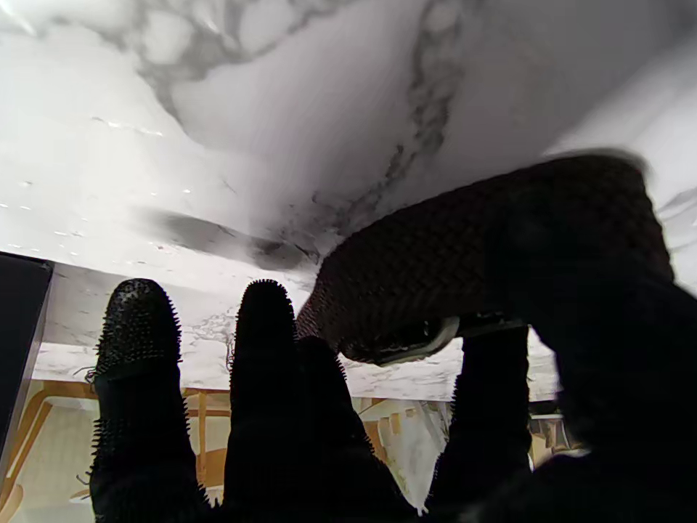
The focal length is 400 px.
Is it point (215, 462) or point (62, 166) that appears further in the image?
point (215, 462)

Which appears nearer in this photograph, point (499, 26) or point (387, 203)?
point (499, 26)

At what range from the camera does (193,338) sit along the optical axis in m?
0.265

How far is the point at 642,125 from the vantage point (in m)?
0.091

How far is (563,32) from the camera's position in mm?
70

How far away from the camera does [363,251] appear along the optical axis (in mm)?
123

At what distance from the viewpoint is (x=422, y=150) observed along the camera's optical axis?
98 millimetres

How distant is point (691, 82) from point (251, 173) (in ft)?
0.330

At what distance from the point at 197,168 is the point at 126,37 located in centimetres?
3.6

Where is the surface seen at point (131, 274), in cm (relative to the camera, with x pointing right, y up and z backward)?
(-8.9, -0.5, -16.4)

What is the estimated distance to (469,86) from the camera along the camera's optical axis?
8.0 cm

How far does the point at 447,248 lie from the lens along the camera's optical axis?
0.106 m

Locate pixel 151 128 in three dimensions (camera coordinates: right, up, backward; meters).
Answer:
(-0.044, 0.029, -0.090)

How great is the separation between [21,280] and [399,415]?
3.949 ft

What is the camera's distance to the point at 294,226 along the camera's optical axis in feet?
0.430

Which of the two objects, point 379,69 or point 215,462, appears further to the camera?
point 215,462

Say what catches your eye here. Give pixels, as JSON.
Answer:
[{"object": "coil", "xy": [477, 253]}]

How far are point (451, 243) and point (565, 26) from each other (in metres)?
0.053
